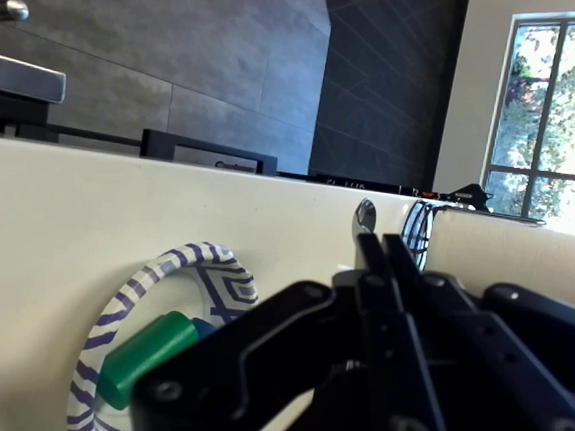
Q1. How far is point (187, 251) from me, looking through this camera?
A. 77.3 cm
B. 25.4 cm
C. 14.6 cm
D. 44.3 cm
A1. B. 25.4 cm

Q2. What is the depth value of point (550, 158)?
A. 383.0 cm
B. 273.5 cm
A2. A. 383.0 cm

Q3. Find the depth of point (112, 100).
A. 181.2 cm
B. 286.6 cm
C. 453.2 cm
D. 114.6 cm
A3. D. 114.6 cm

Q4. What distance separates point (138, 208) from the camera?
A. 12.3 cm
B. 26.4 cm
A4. B. 26.4 cm

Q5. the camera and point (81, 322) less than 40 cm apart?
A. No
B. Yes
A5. B. Yes

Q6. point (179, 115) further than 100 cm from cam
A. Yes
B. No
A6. A. Yes

